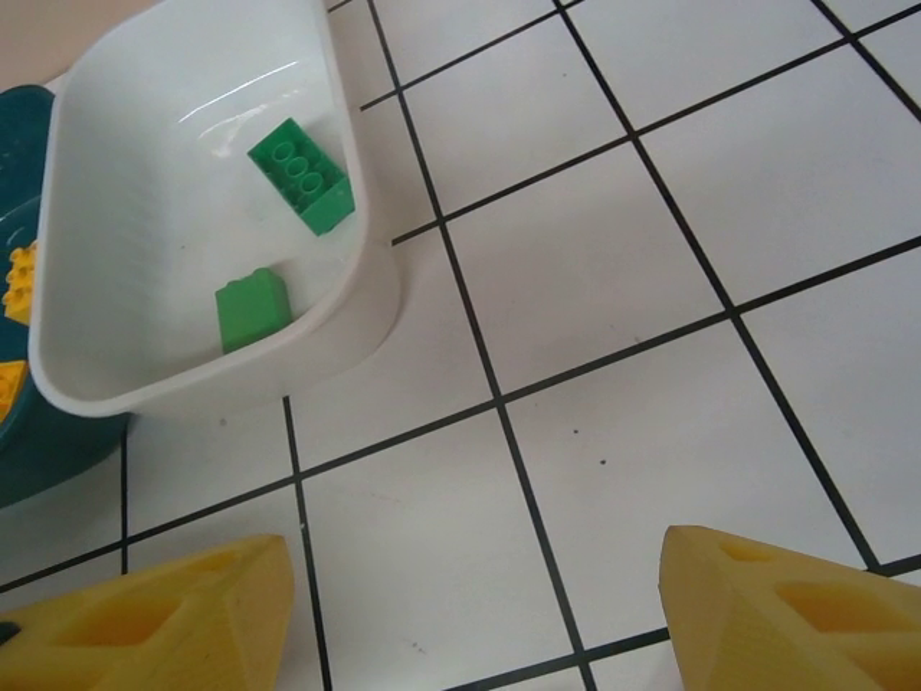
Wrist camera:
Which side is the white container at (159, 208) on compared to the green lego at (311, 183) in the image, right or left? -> left
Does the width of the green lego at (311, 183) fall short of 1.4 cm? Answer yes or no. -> no
